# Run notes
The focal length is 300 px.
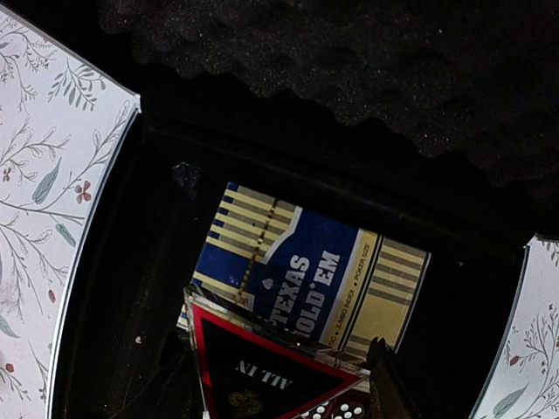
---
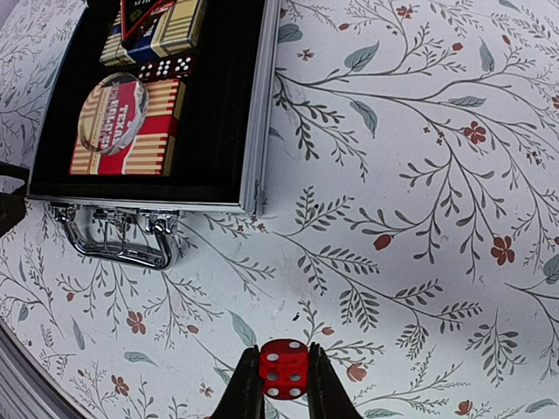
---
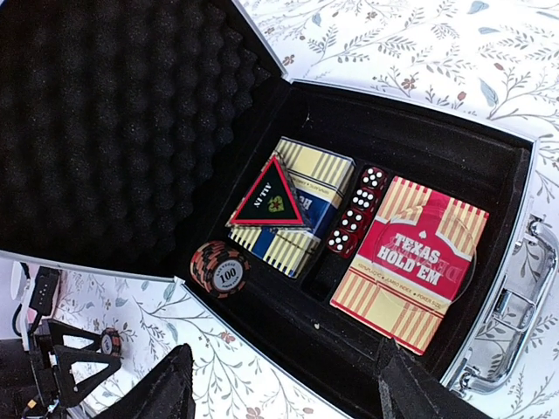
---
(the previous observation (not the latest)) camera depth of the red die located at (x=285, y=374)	7 cm
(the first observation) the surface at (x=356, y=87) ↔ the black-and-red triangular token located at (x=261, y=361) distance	9 cm
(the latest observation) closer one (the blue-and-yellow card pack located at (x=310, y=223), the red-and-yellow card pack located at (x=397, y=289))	the red-and-yellow card pack
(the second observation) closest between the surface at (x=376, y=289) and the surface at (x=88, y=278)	the surface at (x=376, y=289)
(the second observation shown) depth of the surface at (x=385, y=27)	18 cm
